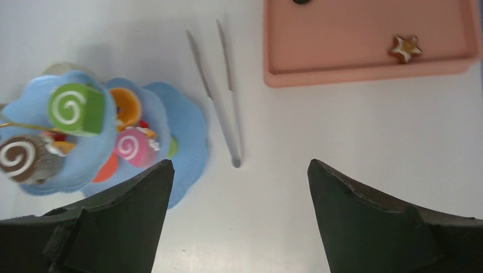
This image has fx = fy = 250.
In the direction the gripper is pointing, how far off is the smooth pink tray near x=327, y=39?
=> about 13.3 inches
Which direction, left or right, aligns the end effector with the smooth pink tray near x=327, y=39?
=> right
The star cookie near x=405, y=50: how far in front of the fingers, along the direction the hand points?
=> about 11.2 inches
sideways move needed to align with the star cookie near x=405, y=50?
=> 10.7 inches right
